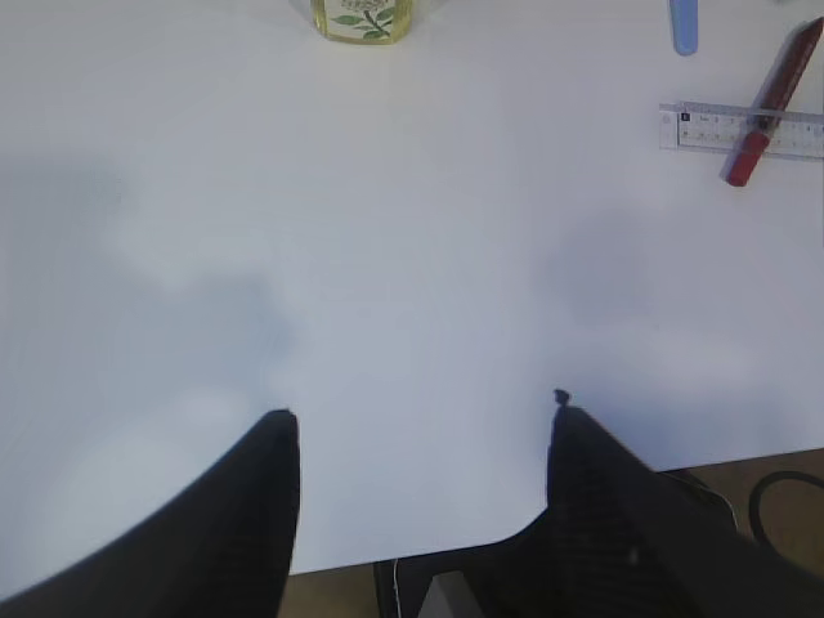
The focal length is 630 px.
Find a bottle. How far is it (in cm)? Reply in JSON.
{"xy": [367, 22], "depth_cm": 37.0}
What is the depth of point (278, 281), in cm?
36.4
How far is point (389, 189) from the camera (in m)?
0.379
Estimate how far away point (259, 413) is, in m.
0.351
